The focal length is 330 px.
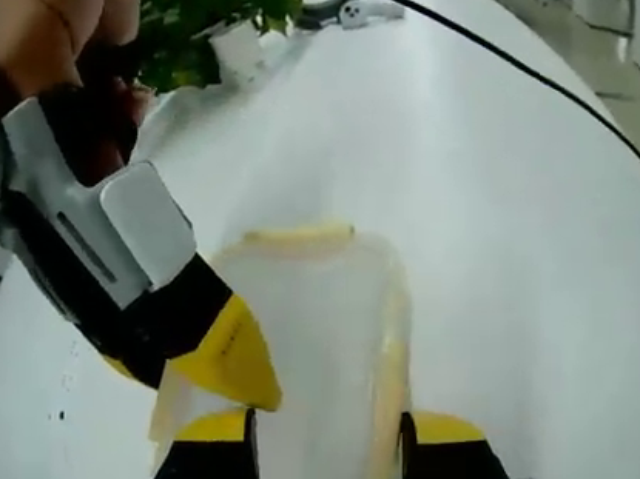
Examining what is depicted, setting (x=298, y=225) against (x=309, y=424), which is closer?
(x=309, y=424)

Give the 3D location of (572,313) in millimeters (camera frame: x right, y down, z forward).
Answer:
(160, 44, 157)

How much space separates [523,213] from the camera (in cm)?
21.1

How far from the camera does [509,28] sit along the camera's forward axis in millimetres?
414

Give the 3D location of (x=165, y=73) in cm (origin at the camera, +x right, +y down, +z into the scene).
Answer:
(-26.2, -28.7, 46.1)

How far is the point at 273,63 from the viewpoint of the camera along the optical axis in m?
0.553

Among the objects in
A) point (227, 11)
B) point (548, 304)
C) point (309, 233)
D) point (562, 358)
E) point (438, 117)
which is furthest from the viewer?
point (227, 11)

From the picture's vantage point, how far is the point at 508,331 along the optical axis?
16.8cm

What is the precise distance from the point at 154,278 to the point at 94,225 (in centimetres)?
2.0

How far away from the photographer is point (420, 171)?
26.8 centimetres

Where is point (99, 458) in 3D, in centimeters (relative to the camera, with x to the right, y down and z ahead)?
(-20.0, 19.1, 19.2)

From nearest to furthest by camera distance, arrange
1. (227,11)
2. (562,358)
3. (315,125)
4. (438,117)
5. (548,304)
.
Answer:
(562,358)
(548,304)
(438,117)
(315,125)
(227,11)

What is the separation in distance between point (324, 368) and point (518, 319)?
12.6cm

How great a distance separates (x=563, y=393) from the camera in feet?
0.436

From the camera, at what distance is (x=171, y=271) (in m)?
0.073

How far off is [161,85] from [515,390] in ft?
2.116

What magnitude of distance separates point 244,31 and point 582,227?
509 millimetres

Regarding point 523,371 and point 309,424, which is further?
point 309,424

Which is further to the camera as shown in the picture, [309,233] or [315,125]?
[315,125]

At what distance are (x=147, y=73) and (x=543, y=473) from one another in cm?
66.7

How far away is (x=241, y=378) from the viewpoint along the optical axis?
0.296 ft

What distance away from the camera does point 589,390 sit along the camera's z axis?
0.414ft

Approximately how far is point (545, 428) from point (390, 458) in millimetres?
91
